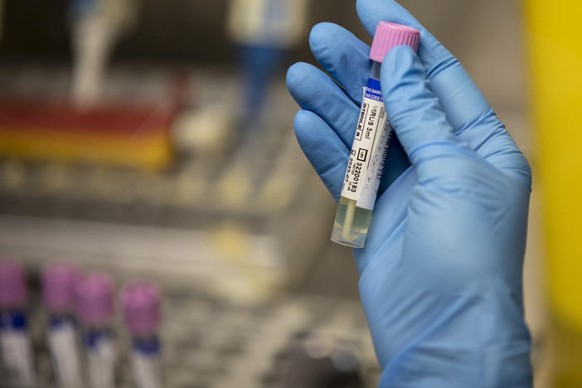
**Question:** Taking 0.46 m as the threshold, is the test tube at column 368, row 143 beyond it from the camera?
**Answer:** no

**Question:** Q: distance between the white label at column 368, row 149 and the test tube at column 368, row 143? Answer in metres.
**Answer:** 0.003 m

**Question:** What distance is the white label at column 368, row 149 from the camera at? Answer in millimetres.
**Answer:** 361 mm

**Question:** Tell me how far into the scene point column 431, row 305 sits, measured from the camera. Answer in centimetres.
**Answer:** 35.0 cm

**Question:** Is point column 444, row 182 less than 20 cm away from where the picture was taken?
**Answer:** no

